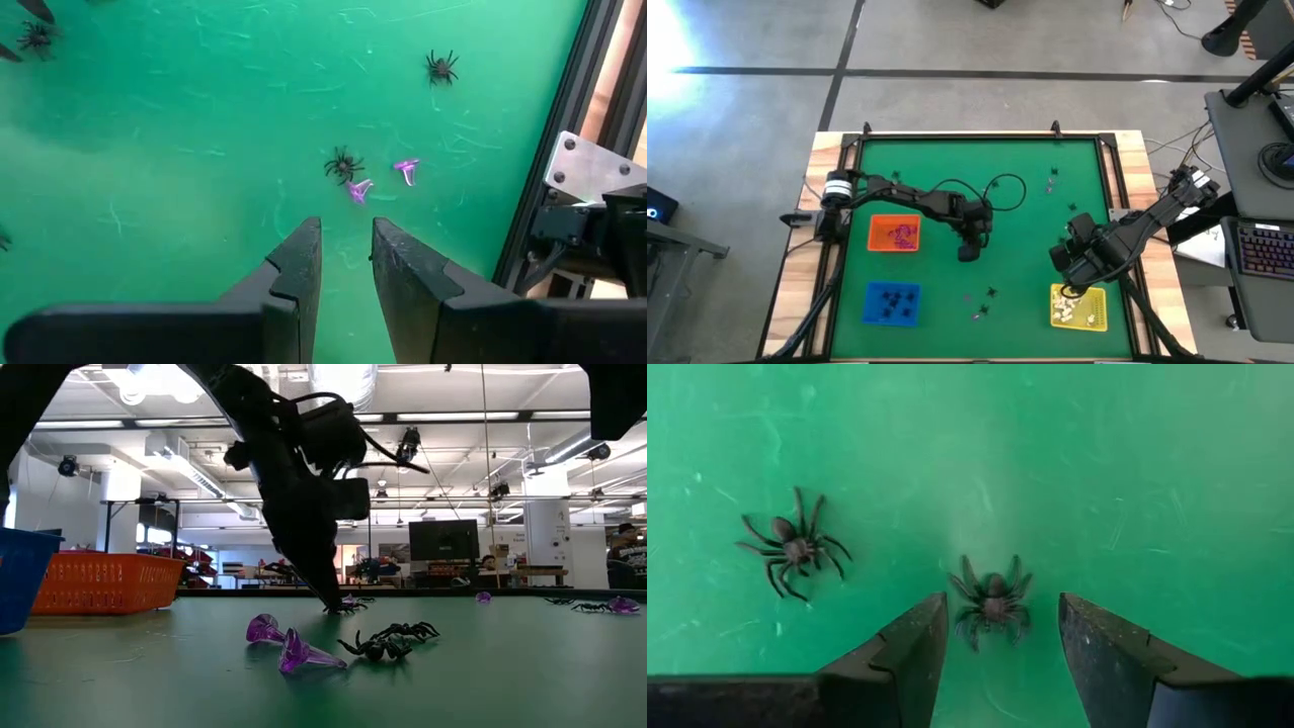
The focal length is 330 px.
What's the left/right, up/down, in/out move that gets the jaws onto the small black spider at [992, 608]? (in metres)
Left 0.004 m; down 0.001 m; forward 0.001 m

